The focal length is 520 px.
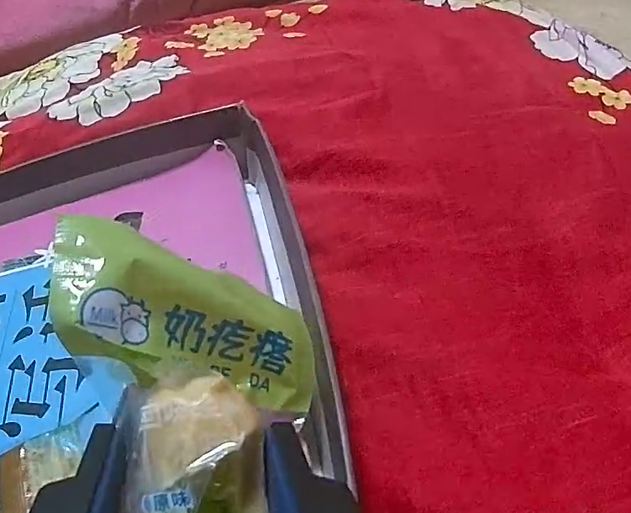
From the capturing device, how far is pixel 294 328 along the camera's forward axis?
0.129 m

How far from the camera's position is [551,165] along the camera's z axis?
0.232 meters

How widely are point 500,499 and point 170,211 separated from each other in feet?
0.619

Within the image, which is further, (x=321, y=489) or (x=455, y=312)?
(x=455, y=312)

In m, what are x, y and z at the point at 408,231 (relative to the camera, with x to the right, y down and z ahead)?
(0.038, -0.010, 0.208)

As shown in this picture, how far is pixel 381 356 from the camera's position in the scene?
16.5cm

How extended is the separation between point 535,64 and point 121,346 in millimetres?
321

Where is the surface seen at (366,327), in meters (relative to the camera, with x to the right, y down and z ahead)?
(0.018, 0.024, 0.175)

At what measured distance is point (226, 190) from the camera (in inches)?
9.47

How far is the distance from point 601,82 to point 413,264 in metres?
0.216

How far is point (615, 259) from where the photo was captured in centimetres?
18.8

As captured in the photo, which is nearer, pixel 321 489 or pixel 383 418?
pixel 321 489

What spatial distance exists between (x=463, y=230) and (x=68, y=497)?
0.573 feet

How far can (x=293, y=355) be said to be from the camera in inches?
5.04

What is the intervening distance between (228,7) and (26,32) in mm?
237

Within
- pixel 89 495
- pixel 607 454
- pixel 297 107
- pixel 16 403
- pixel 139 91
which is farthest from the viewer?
pixel 139 91

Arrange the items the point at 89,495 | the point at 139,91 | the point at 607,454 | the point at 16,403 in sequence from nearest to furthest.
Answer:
the point at 89,495, the point at 607,454, the point at 16,403, the point at 139,91

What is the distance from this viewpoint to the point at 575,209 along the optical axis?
0.688 ft

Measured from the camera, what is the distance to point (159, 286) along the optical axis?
4.42 inches

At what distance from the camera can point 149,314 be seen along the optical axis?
110mm

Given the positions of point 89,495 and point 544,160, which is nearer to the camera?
point 89,495

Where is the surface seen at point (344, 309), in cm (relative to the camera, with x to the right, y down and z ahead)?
(1.0, 1.8, 18.2)

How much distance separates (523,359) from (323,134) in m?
0.156
